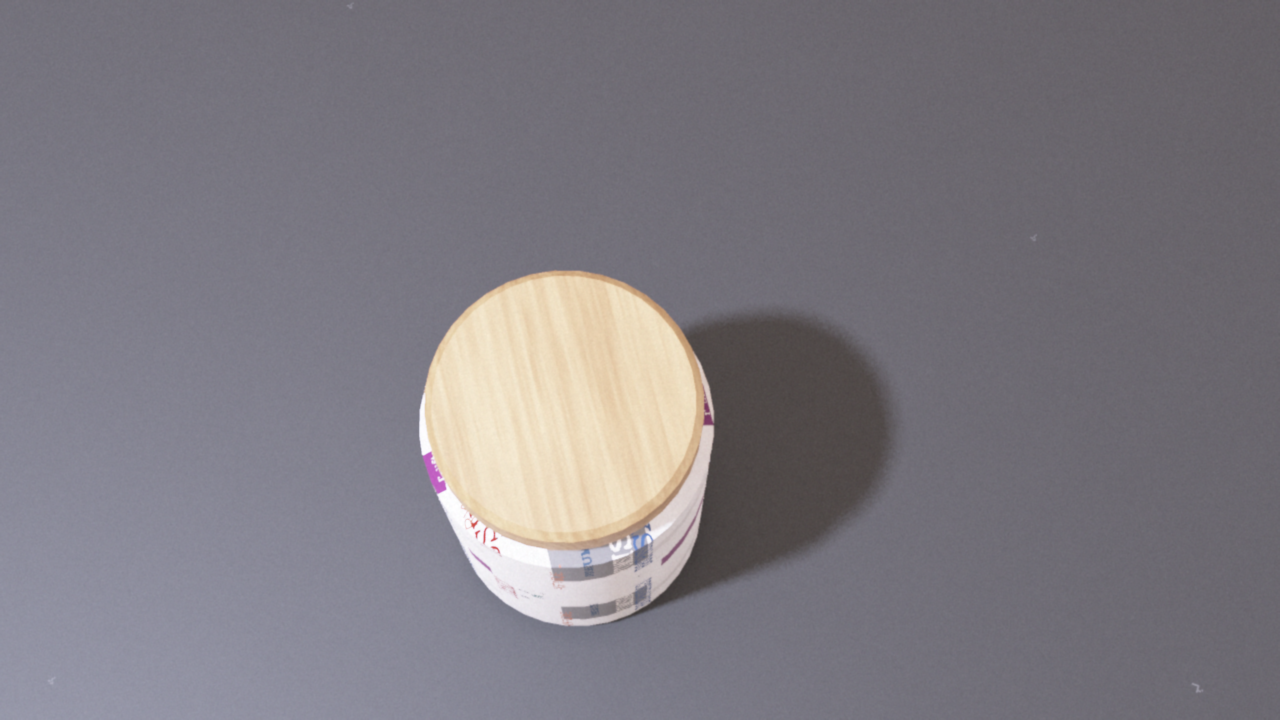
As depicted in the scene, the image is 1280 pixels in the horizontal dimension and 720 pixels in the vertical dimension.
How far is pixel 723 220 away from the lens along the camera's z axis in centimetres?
60.4

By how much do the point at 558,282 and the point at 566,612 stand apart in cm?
11.4

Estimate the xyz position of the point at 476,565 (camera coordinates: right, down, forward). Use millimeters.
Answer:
(-45, 56, 538)

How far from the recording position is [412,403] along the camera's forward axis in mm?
588

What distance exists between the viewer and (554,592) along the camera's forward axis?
1.661 feet

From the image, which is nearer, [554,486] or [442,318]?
[554,486]

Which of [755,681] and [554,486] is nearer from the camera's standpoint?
[554,486]

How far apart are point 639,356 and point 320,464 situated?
15.7 centimetres

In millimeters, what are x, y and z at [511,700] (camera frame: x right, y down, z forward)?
(-37, 98, 564)

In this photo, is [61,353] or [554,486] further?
[61,353]

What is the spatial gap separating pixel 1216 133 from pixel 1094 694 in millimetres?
180

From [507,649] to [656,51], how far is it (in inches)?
7.59

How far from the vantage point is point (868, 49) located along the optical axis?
0.619 m

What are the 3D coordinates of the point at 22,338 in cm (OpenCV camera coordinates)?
(-18.6, -0.6, 59.3)

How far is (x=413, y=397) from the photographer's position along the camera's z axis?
58.8 cm

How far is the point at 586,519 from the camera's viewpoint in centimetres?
45.1

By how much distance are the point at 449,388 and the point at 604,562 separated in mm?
56

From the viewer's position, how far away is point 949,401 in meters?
0.588

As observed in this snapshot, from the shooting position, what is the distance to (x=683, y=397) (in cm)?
45.9

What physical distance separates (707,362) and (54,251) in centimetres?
20.2

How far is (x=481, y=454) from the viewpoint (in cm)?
45.5
